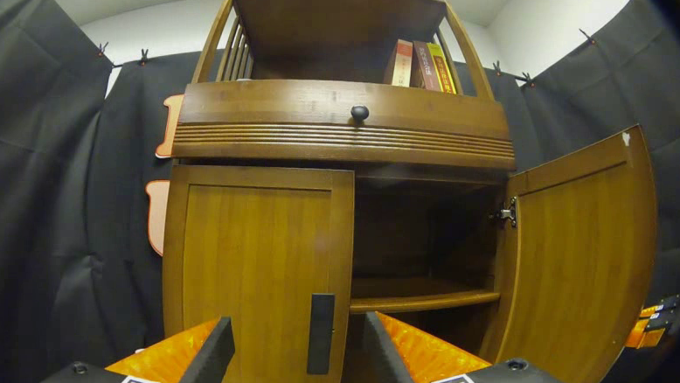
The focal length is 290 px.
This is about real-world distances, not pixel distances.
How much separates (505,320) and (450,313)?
0.712 feet

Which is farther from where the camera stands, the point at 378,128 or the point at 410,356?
the point at 378,128

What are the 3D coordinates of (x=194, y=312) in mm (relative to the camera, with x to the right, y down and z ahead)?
(-215, 214, 349)

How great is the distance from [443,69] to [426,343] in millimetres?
718

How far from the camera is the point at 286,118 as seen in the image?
39.9cm

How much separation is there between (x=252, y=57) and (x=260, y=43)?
0.256 feet

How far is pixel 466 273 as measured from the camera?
544 millimetres

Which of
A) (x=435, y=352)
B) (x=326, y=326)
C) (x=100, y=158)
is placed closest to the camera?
(x=435, y=352)

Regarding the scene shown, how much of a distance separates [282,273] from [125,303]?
3.038 ft

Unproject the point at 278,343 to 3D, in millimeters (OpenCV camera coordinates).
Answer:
(-81, 252, 345)

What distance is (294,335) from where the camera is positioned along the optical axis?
35.0 cm

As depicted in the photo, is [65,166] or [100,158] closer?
[65,166]

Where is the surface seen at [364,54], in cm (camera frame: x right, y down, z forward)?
(10.1, -53.8, 87.0)

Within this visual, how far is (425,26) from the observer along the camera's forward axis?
69.0 centimetres

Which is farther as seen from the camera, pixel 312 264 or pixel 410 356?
pixel 312 264

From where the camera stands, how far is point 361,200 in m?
0.80

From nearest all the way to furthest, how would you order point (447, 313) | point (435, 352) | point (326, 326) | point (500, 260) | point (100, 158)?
point (435, 352) → point (326, 326) → point (500, 260) → point (447, 313) → point (100, 158)

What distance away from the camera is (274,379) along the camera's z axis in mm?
332

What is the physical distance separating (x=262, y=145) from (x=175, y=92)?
0.90 m

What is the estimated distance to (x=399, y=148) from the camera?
40.8 cm

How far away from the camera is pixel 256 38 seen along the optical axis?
766mm

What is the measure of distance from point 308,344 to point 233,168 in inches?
12.59

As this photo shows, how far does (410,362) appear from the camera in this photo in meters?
0.10
